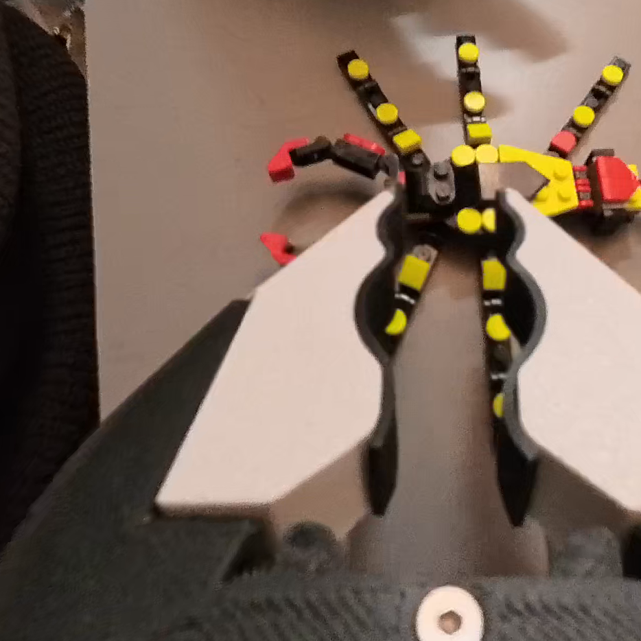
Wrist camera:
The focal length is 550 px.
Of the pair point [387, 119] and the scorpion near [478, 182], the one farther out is point [387, 119].
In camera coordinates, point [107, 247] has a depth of 211 mm.
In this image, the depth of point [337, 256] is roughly 106 mm.
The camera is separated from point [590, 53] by 197 mm.
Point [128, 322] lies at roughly 202 mm from the camera.
